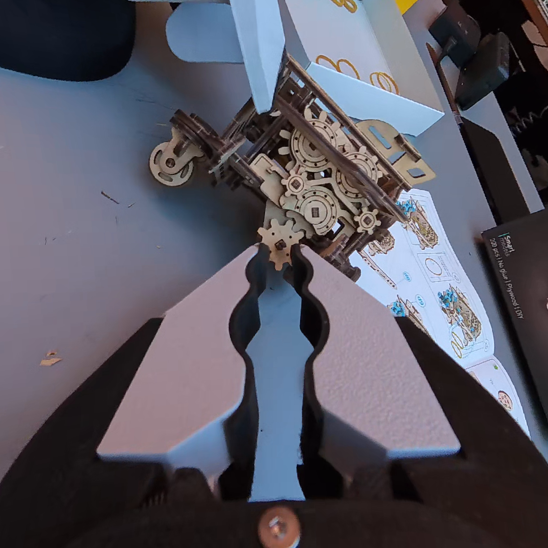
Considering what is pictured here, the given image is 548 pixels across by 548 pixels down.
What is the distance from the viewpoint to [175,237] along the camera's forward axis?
0.18m

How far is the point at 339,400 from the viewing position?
7.3 cm

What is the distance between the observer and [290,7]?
31.6 centimetres

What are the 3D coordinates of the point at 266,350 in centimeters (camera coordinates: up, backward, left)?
(-3.8, -18.1, 0.4)

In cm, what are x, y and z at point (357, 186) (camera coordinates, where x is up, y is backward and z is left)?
(3.6, -14.7, -3.4)

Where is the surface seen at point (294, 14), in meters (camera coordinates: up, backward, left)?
(0.225, -0.315, -0.019)

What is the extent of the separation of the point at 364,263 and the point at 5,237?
193 mm

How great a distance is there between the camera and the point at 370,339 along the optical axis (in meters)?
0.09

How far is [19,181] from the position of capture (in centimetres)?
14.9

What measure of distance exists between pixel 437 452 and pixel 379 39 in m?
0.44

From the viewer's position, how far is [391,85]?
0.36 meters

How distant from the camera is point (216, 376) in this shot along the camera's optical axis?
7.9 cm

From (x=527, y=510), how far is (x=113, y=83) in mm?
227

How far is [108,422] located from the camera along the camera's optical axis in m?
0.07

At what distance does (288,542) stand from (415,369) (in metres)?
0.04

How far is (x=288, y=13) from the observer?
0.25 metres

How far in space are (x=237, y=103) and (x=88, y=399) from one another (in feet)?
0.69
